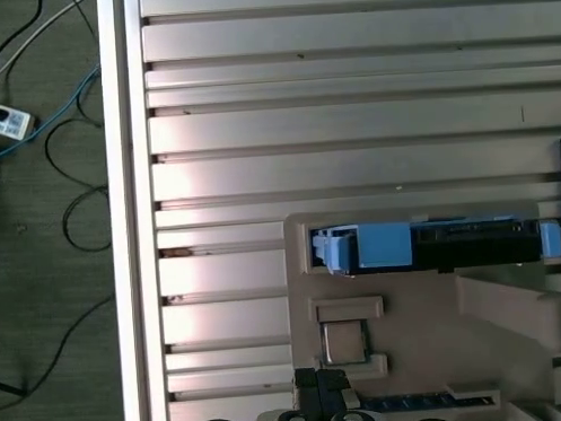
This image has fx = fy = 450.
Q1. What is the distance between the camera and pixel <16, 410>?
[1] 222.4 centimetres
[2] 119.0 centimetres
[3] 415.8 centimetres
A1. [2] 119.0 centimetres

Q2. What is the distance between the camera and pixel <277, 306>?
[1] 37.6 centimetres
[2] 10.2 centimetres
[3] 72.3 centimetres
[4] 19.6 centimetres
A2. [1] 37.6 centimetres

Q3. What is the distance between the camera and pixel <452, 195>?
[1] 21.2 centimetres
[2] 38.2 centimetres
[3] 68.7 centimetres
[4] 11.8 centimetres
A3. [2] 38.2 centimetres

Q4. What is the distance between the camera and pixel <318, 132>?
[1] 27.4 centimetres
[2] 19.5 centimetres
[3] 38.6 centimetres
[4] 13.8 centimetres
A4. [3] 38.6 centimetres

